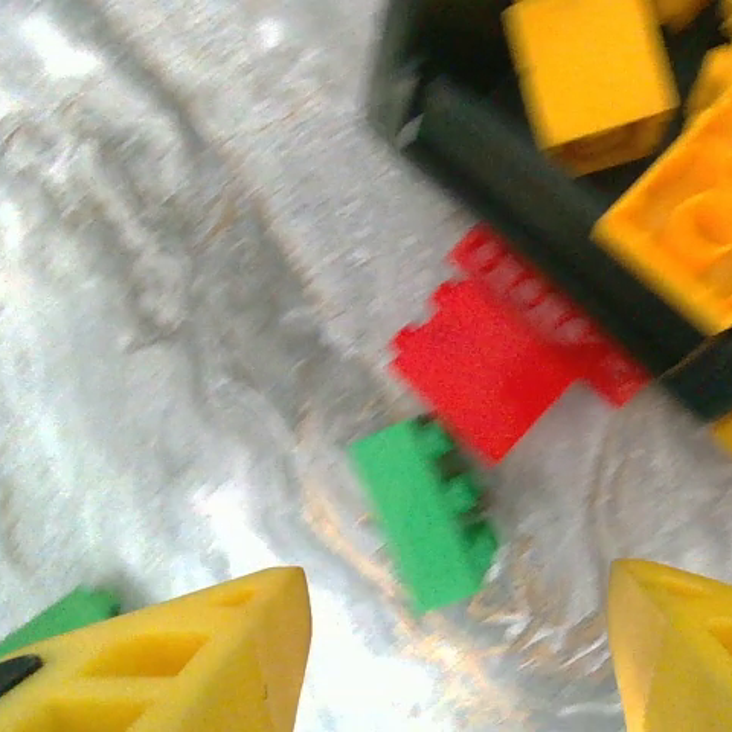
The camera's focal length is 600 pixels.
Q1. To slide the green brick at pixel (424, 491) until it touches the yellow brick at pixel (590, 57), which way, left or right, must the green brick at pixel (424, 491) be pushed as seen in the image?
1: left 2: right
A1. 2: right

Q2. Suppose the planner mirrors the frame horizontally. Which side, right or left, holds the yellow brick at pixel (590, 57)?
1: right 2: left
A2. 2: left

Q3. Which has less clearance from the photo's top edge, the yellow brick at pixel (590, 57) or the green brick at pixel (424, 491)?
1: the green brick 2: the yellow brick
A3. 2: the yellow brick

